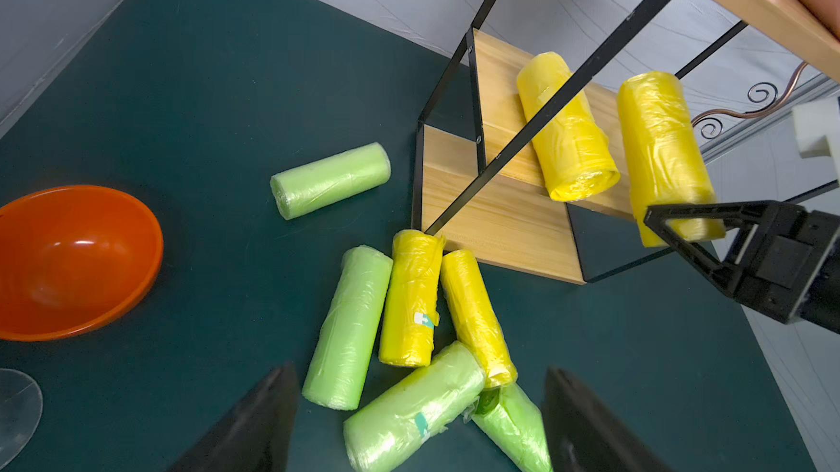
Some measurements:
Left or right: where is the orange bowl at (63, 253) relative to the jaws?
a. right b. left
b. left
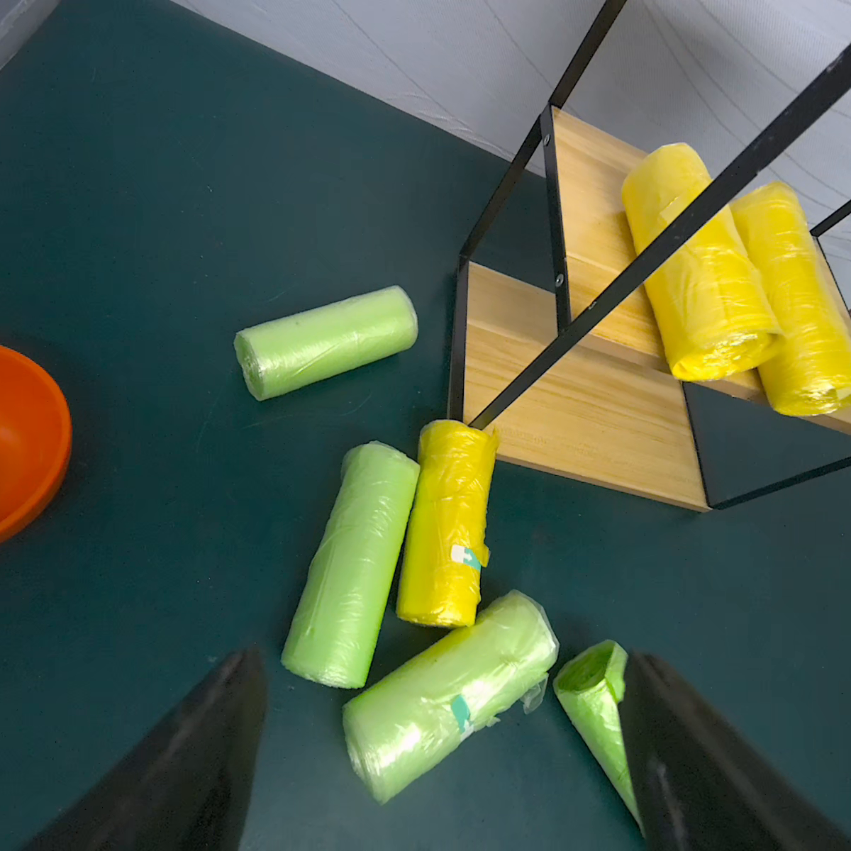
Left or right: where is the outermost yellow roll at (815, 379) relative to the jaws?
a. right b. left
a. right
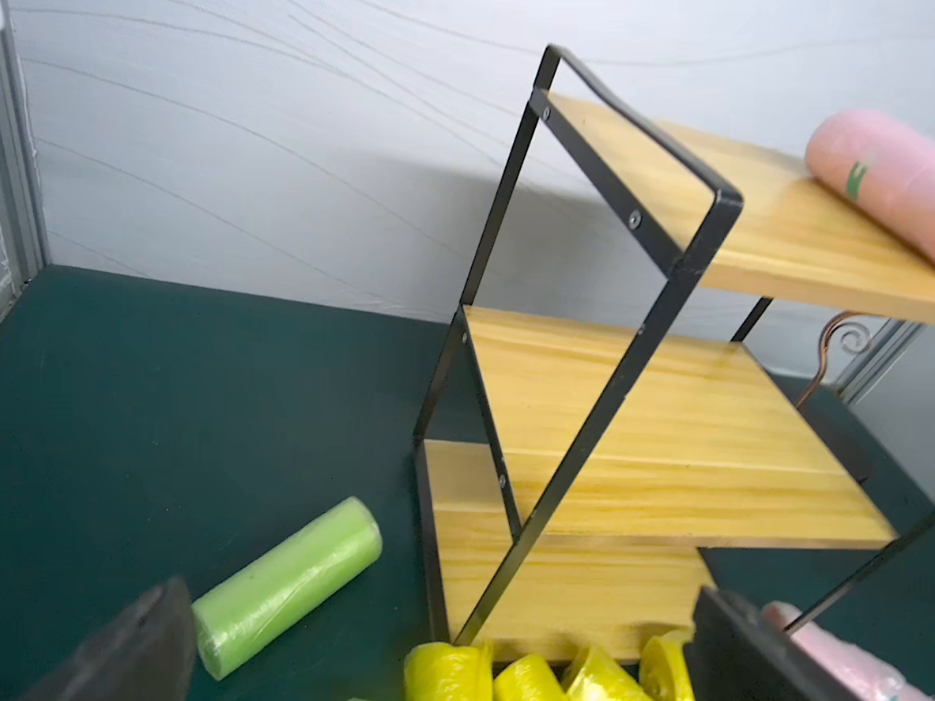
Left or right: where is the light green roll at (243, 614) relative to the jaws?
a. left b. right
a. left
